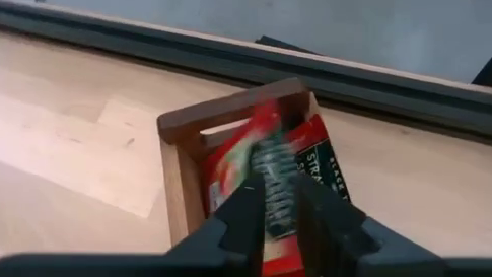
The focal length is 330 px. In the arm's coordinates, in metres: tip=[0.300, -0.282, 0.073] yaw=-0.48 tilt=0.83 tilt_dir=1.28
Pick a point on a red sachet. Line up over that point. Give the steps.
Red sachet: at (272, 162)
Where the gripper would land: (287, 217)
Error right in the picture ≈ -0.005 m
Error up in the picture ≈ 0.025 m
Picture right, in the arm's axes = (cos(yaw), sin(yaw)) = (cos(-0.48), sin(-0.48)) = (0.887, -0.462)
Picture up, in the arm's axes = (-sin(yaw), cos(yaw)) = (0.462, 0.887)
Move = error right · picture right + error up · picture up = -0.005 · (0.887, -0.462) + 0.025 · (0.462, 0.887) = (0.007, 0.024) m
Target = tip + move = (0.300, -0.282) + (0.007, 0.024) = (0.307, -0.258) m
Distance to move = √(0.007² + 0.024²) = 0.025 m
Lined up before the move (within 0.02 m)? 0.025 ≥ 0.02, so no
